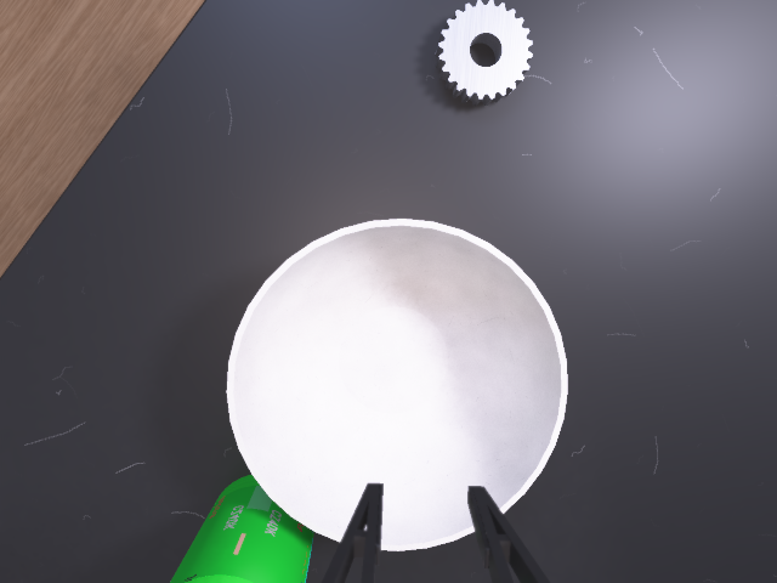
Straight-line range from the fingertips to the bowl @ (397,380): 15 cm.
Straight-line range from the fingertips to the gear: 23 cm.
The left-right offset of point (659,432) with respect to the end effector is 15 cm right.
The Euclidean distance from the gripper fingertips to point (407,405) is 16 cm.
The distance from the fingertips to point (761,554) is 31 cm.
